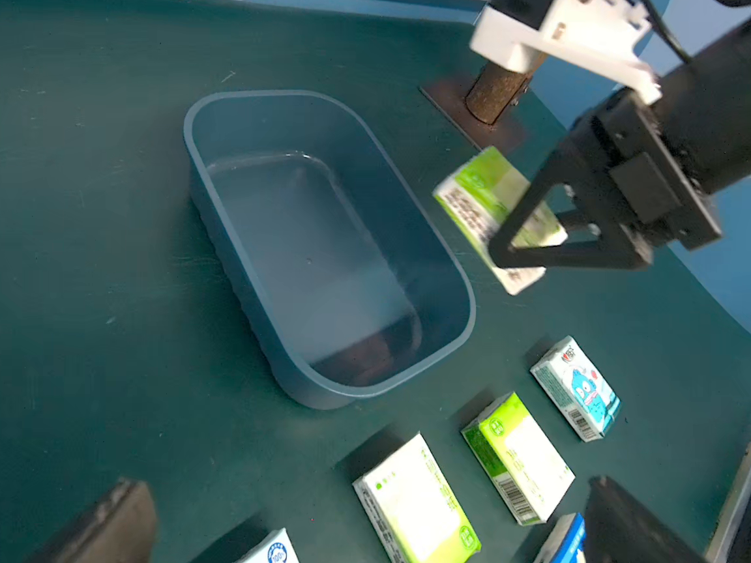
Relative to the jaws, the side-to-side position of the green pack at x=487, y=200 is 6.3 cm right.
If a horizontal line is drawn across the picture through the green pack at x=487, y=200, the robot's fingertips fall below it.
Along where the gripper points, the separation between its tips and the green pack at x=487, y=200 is 15.3 cm.
